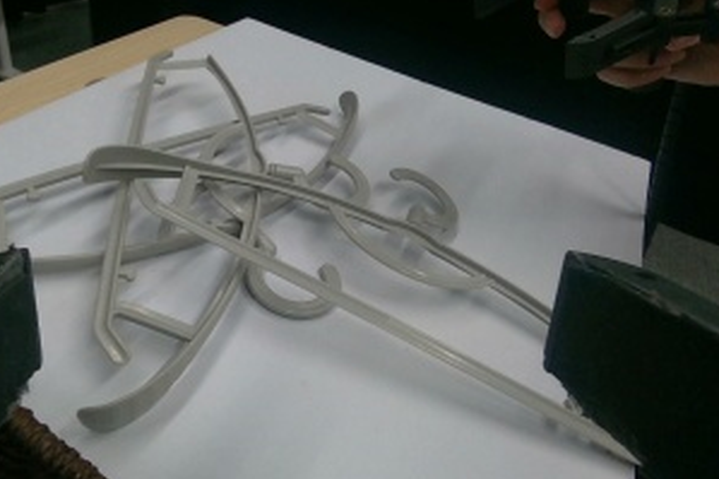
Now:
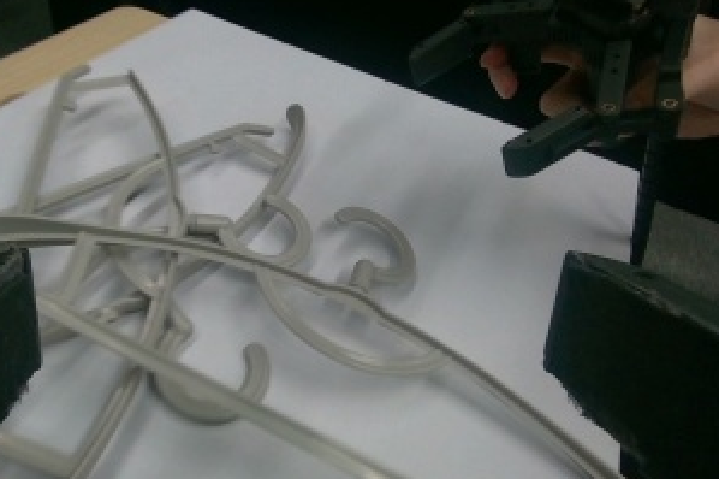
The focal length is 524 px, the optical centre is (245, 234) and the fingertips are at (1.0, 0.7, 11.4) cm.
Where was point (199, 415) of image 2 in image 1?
[286, 312]
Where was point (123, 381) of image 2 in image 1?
[223, 285]
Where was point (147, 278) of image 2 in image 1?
[240, 208]
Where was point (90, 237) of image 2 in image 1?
[194, 171]
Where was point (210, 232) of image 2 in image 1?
[287, 178]
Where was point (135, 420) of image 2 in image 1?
[235, 312]
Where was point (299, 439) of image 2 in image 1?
[376, 319]
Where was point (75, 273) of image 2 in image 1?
[185, 196]
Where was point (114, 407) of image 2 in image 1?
[219, 300]
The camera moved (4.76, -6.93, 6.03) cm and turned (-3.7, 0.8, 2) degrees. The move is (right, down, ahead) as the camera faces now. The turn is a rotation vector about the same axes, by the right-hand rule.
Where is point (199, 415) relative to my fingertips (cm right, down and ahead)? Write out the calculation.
Same point in image 1: (286, 312)
Lens distortion: small
Corrected for the turn = (286, 312) rotated by (3.7, -0.8, -2) degrees = (280, 276)
Disparity in y = 276 - 415 = -139 px
Pixels from centre = 276 - 234 = 42 px
Depth = (focal length · move down - pixels from centre · move ahead) / disparity = (524 · (-6.93) - 42 · 6.03) / (-139) = (-3631.32 - 253.26) / (-139) = -3884.58 / (-139) = 27.9 cm
Right of the camera = (x - centre x) · depth / focal length = (199 - 245) · 27.9 / 524 = -2.4 cm
Down from the camera = (y - centre y) · depth / focal length = (415 - 234) · 27.9 / 524 = 9.6 cm
Offset = (right, down, depth) - fingertips = (-2.4, 9.6, 27.9) - (1.0, 0.7, 11.4) = (-3.4, 8.9, 16.5) cm
Would the fingertips close on that exact spot? no
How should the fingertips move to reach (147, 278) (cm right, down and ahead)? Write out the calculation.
Same point in image 1: (240, 208)
Lens distortion: small
Corrected for the turn = (240, 208) rotated by (3.7, -0.8, -2) degrees = (231, 174)
Disparity in y = 174 - 278 = -104 px
Pixels from centre = 174 - 234 = -60 px
Depth = (focal length · move down - pixels from centre · move ahead) / disparity = (524 · (-6.93) - (-60) · 6.03) / (-104) = (-3631.32 - (-361.8)) / (-104) = -3269.52 / (-104) = 31.4 cm
Right of the camera = (x - centre x) · depth / focal length = (147 - 245) · 31.4 / 524 = -5.9 cm
Down from the camera = (y - centre y) · depth / focal length = (278 - 234) · 31.4 / 524 = 2.6 cm
Offset = (right, down, depth) - fingertips = (-5.9, 2.6, 31.4) - (1.0, 0.7, 11.4) = (-6.9, 1.9, 20.0) cm
Would the fingertips close on that exact spot? no
